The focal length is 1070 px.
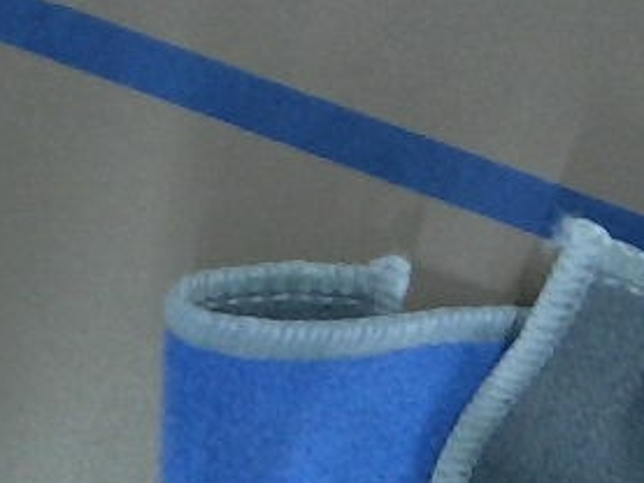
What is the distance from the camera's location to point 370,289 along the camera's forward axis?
0.193 m

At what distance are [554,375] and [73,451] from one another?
9.0 cm

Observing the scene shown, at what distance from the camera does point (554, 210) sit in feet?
0.641

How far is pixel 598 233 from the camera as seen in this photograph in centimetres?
18.3

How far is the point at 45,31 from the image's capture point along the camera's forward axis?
189mm

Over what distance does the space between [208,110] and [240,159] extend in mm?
11

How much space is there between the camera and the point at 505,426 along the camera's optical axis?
194 mm

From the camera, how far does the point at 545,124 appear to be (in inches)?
7.58

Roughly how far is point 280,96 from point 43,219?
1.94 inches

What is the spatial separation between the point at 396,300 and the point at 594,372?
0.036m

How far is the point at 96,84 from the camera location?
19.1 cm

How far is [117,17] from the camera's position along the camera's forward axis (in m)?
0.189

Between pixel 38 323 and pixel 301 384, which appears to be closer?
pixel 301 384

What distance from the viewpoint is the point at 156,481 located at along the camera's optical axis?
0.677ft

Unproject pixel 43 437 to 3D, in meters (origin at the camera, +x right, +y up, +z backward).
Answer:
(-0.053, -0.037, -0.205)

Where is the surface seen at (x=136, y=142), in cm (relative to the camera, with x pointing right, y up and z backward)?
(-3.4, 1.8, -19.3)

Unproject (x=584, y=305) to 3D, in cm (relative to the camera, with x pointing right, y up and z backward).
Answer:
(4.5, -1.1, -18.7)

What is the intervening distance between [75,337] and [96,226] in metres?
0.022

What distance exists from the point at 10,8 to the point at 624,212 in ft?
0.380
